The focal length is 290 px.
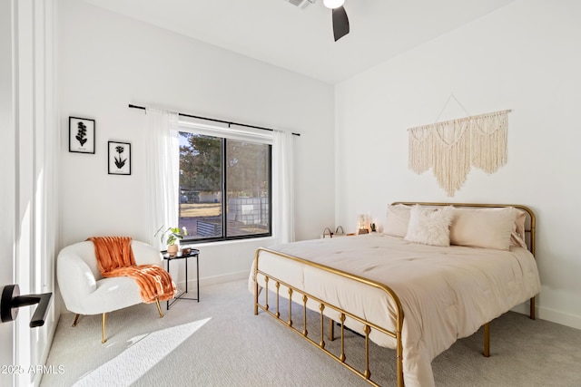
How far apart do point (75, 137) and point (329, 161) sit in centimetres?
358

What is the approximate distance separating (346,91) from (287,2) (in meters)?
2.25

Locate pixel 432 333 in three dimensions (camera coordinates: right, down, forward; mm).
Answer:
(786, 779, 1625)

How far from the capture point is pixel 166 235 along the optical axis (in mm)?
3432

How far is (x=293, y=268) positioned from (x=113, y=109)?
8.59ft

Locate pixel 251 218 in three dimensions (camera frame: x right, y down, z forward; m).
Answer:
(-0.59, 0.39, 4.50)

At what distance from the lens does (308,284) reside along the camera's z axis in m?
2.20

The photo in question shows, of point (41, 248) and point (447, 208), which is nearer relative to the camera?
point (41, 248)

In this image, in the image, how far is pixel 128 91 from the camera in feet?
10.8

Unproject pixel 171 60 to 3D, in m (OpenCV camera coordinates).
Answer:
(-1.46, -1.63, 3.58)

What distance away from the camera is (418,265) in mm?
2088

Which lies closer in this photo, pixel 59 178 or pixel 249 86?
pixel 59 178

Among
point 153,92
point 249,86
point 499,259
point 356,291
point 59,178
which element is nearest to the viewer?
point 356,291

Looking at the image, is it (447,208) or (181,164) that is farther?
(181,164)

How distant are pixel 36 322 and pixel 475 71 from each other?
4199mm

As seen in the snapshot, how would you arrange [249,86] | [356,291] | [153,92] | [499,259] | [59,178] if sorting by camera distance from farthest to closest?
[249,86] > [153,92] > [59,178] > [499,259] > [356,291]

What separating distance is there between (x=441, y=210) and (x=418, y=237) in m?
0.38

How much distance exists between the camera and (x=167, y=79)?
3.55 m

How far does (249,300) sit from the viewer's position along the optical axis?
10.8ft

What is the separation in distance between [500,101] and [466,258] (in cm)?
196

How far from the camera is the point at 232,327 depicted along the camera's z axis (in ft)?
8.64

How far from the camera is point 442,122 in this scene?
3.68 m

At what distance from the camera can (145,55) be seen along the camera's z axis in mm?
3418
